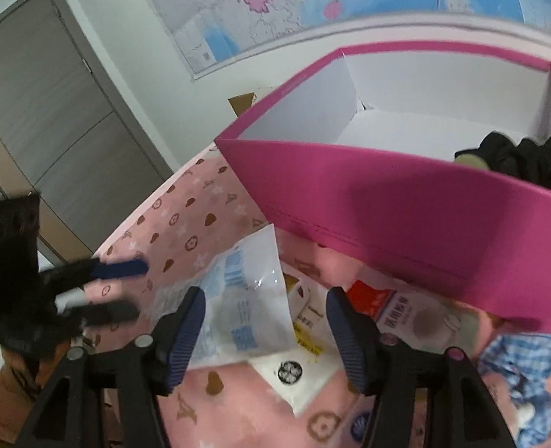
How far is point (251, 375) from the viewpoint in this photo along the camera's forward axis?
149 mm

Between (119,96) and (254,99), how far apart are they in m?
1.065

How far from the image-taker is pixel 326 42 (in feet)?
1.021

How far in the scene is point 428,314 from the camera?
11.5 centimetres

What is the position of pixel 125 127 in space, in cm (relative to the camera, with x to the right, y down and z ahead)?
(-82.1, -54.0, 111.1)

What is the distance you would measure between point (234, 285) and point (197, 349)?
5.1cm

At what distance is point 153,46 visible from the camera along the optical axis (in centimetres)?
60.5

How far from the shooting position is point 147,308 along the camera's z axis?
0.764ft

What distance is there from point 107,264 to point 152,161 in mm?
1300

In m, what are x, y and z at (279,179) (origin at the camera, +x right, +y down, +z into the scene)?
(0.003, -0.030, 0.168)

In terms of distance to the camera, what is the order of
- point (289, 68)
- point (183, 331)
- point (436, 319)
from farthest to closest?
point (289, 68) → point (436, 319) → point (183, 331)

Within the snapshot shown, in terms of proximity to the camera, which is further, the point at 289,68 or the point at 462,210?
the point at 289,68

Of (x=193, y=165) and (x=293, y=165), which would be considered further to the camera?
(x=193, y=165)

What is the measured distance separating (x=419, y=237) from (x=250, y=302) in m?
0.099

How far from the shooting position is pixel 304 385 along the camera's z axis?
0.125 meters

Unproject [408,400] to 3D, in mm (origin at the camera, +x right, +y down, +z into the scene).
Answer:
(35, 45, 45)

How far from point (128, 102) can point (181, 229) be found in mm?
1222

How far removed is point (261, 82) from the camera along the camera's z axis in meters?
0.479

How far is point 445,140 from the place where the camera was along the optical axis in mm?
218

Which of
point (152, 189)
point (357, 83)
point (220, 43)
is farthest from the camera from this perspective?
point (152, 189)

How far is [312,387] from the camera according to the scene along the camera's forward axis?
123 mm

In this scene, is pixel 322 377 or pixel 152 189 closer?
pixel 322 377

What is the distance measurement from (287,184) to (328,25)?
0.307 m
